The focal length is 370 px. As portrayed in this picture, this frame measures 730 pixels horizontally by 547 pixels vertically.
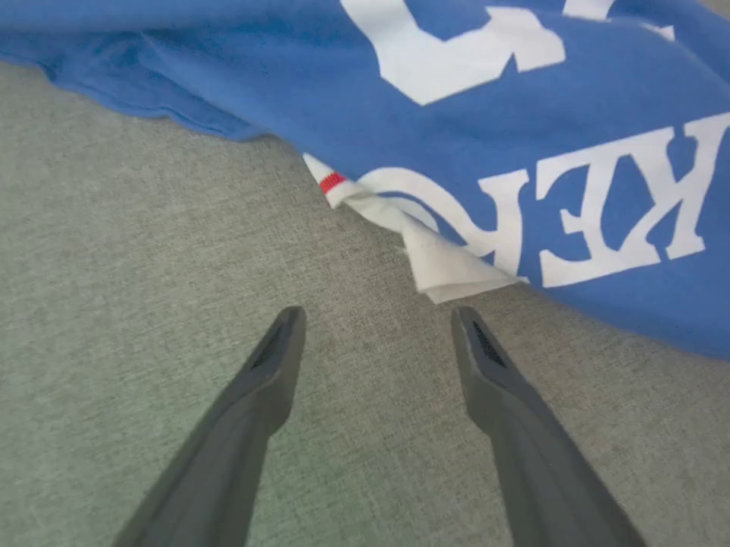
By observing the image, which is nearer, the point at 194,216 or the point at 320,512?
the point at 320,512

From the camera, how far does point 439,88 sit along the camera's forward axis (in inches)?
4.37

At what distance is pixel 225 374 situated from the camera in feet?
0.399

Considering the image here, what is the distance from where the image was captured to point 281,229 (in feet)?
0.455

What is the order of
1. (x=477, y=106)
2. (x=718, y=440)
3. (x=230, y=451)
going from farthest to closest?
1. (x=718, y=440)
2. (x=477, y=106)
3. (x=230, y=451)

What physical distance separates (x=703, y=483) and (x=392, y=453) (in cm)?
11.7

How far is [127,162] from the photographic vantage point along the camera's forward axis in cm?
14.8

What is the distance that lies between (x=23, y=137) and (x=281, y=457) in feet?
0.524

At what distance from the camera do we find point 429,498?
0.116 metres

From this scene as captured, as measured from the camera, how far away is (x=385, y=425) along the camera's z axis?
0.120 m

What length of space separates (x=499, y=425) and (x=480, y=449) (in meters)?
0.054

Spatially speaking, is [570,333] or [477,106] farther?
[570,333]

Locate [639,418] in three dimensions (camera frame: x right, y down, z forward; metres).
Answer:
(0.098, 0.052, 0.128)

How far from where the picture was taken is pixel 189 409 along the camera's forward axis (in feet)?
0.388

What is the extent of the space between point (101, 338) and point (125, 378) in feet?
0.052

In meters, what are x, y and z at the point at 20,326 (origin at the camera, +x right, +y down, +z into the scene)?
(-0.110, 0.017, 0.125)

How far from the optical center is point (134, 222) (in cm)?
13.8
